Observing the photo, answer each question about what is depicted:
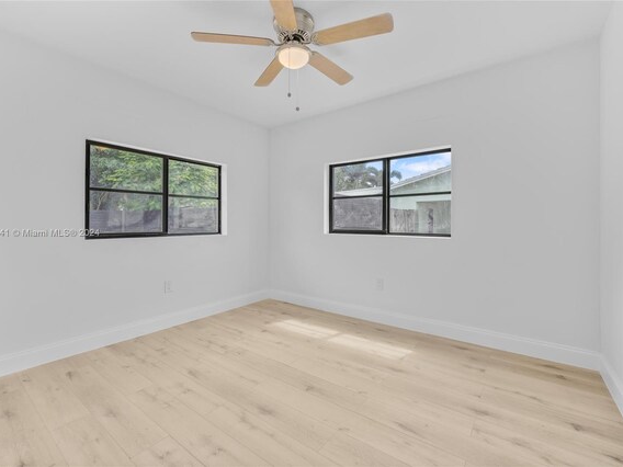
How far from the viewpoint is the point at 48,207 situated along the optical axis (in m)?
2.51

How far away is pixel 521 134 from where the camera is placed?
2.64 metres

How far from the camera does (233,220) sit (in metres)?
4.07

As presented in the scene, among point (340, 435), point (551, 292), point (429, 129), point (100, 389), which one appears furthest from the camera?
point (429, 129)

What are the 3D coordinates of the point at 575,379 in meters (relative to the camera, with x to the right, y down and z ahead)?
(1.96, 1.08, 2.22)

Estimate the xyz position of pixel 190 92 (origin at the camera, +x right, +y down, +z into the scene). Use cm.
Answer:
(-136, -158, 334)

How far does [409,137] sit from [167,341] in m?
3.29

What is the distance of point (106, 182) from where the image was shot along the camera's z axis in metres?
2.92

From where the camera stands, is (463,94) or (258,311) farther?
(258,311)

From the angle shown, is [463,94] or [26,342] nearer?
[26,342]

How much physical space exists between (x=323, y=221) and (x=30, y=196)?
9.61ft

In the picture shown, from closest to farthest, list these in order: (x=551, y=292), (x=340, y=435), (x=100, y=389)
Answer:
(x=340, y=435) < (x=100, y=389) < (x=551, y=292)

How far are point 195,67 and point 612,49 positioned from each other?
3.25 metres

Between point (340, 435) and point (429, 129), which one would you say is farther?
point (429, 129)

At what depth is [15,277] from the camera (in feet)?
7.73

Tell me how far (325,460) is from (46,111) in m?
3.29

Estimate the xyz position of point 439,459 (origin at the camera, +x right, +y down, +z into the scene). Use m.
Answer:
(0.63, 1.11, 1.47)

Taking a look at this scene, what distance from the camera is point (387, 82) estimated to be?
311 centimetres

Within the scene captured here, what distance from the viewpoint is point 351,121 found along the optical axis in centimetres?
373

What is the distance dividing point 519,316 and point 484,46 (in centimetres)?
233

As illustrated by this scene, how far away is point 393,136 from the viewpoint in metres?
3.40

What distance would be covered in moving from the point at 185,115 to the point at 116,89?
72 cm

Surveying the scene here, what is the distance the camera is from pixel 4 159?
2.29 meters
